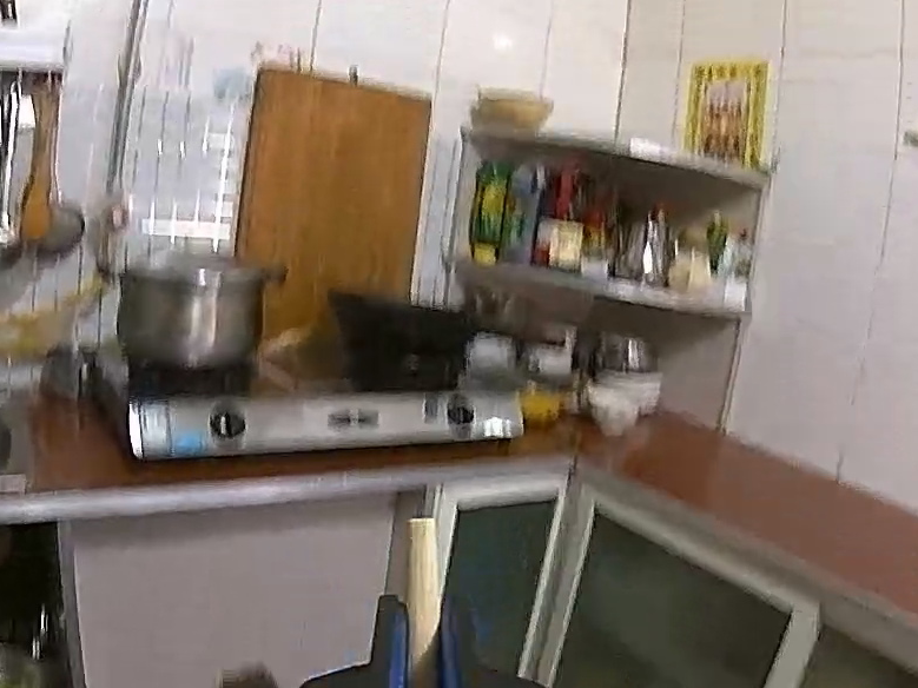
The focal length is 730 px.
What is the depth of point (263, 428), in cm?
105.9
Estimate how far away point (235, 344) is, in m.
1.130
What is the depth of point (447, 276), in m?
1.770
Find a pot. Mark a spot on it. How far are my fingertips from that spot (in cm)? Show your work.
Where the fingertips would meet: pixel (420, 630), depth ≈ 13.1 cm
Pot: pixel (189, 308), depth ≈ 106.1 cm
Forward = object depth − fingertip depth = 106.1 − 13.1 = 93.0 cm
Right of the fingertips ≈ -35.5 cm
Down from the fingertips ≈ -23.7 cm
Total distance = √(forward² + right² + down²) = √(93.0² + (-35.5)² + (-23.7)²) = 102.3 cm
